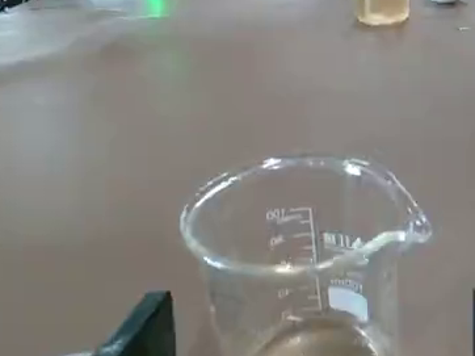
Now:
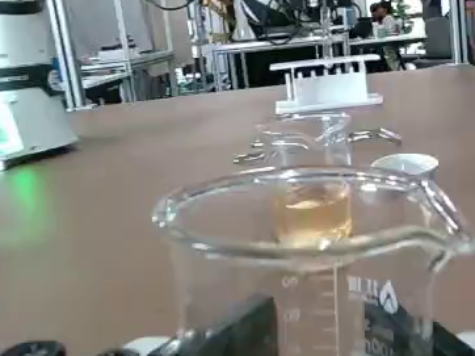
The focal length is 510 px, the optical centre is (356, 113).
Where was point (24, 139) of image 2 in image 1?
out of view
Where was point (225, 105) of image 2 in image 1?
out of view
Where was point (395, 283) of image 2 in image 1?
moved
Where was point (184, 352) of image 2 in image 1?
on the gripper
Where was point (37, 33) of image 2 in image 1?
out of view
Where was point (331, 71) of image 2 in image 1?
out of view
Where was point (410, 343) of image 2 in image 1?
on the gripper
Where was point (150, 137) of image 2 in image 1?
out of view
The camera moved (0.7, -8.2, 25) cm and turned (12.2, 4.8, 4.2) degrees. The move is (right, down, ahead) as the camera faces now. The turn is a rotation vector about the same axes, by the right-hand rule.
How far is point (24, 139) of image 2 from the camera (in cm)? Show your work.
Same point in image 1: out of view, so can't triangulate
Depth ≈ 79.6 cm
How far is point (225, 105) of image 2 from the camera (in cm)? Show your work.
Same point in image 1: out of view, so can't triangulate
Depth ≈ 121.1 cm
